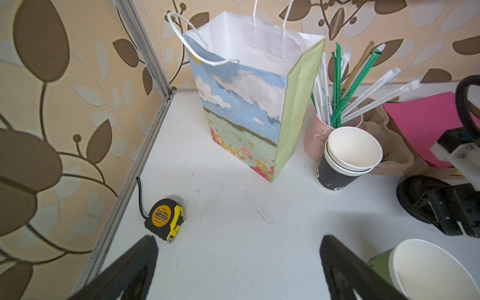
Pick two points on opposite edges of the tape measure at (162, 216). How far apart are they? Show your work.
Real size ≈ 7.1 cm
Endpoints: (150, 210), (179, 226)
Apparent size = √((179 - 150)² + (226 - 210)²) = 33 px
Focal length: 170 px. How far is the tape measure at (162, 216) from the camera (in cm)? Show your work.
Depth = focal length · real size / apparent size = 170 · 7.1 / 33 = 36.6 cm
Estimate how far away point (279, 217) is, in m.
0.366
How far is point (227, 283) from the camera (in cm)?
30.8
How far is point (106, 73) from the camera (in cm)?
43.4
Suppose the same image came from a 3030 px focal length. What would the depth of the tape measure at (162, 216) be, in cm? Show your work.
Depth = focal length · real size / apparent size = 3030 · 7.1 / 33 = 651.9 cm
